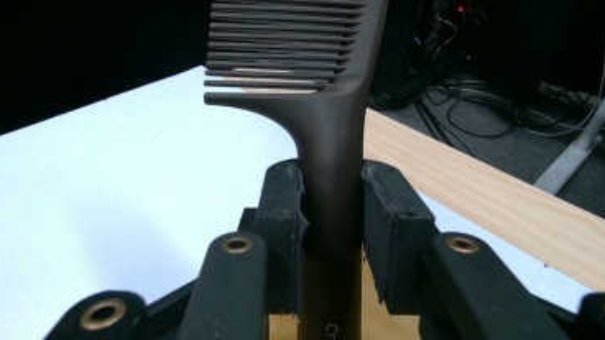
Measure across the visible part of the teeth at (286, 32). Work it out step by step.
True size ≈ 3.8 cm
Edges: (211, 32), (355, 32)
Apparent size = 355 - 211 = 144 px
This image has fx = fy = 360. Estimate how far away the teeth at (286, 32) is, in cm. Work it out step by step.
Distance from the camera = focal length * true size / apparent size = 360 * 3.8 / 144 = 9.5 cm
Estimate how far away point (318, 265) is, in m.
0.095
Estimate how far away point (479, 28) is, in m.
1.590
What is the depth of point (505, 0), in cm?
140.4
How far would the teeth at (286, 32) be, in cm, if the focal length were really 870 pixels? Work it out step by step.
Distance from the camera = focal length * true size / apparent size = 870 * 3.8 / 144 = 23.0 cm
